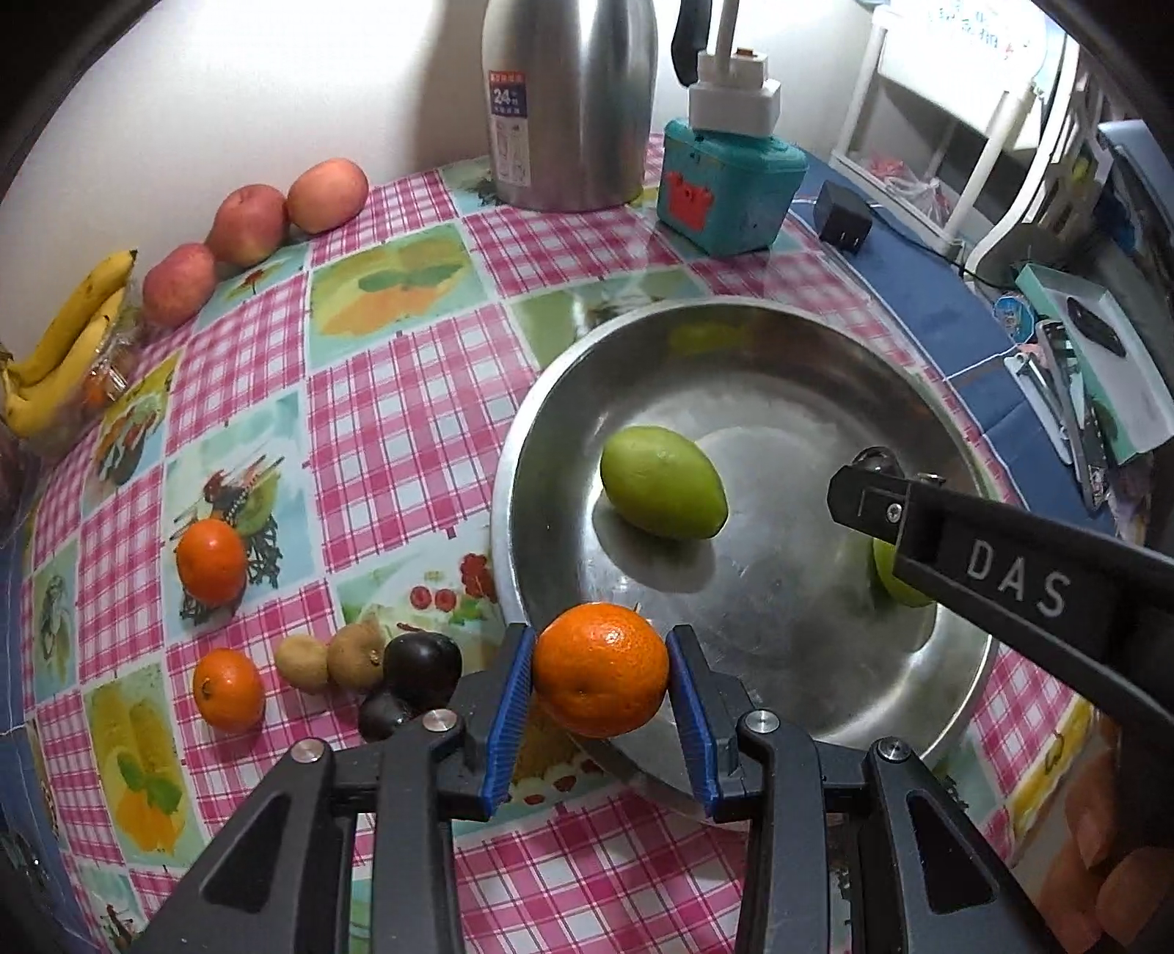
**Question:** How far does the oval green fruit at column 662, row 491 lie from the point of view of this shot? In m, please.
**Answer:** Roughly 0.159 m.

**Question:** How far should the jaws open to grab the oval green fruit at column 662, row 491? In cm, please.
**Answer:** 5.1 cm

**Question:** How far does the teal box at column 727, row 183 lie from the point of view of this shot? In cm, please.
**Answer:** It's about 20.5 cm away.

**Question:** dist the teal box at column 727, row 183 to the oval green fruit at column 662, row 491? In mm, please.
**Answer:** approx 201 mm

